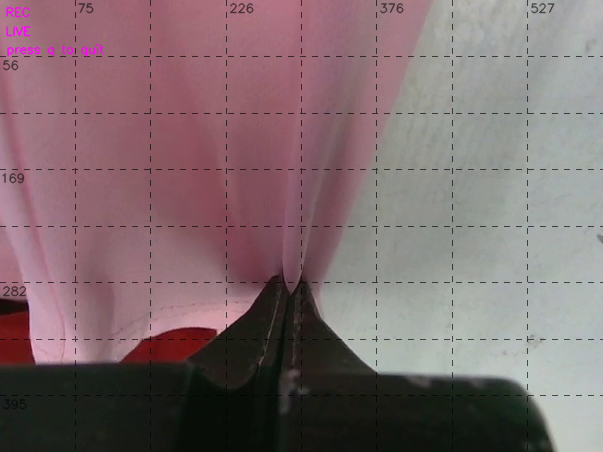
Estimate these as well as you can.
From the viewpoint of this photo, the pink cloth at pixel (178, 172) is 126 millimeters away.
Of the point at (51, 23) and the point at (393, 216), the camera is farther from the point at (393, 216).
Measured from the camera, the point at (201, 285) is 157 millimeters away.
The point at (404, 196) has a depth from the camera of 125 millimeters.
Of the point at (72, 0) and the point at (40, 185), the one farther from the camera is the point at (40, 185).
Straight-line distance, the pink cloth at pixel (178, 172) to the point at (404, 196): 67 millimeters.
